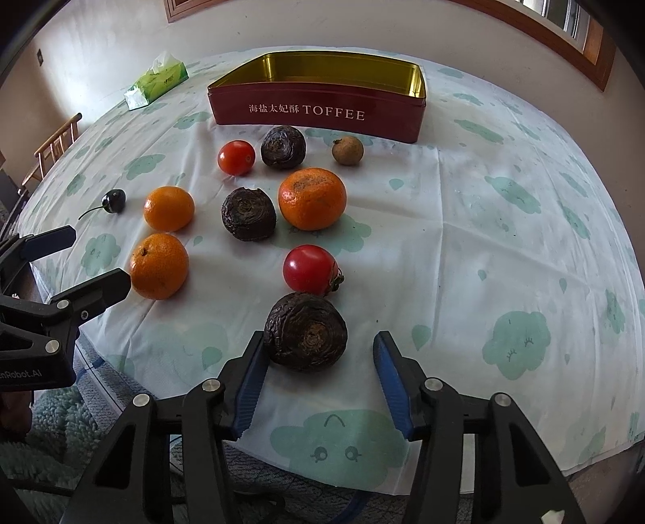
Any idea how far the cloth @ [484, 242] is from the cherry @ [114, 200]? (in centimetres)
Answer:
32.4 cm
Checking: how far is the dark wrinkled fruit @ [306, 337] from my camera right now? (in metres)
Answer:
0.103 m
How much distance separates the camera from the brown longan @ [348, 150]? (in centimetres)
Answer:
17.5 cm
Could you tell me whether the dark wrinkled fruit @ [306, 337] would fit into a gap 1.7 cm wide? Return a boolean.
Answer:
false
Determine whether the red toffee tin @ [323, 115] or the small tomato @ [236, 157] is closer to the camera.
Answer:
the small tomato
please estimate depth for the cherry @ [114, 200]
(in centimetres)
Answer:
17.0 cm
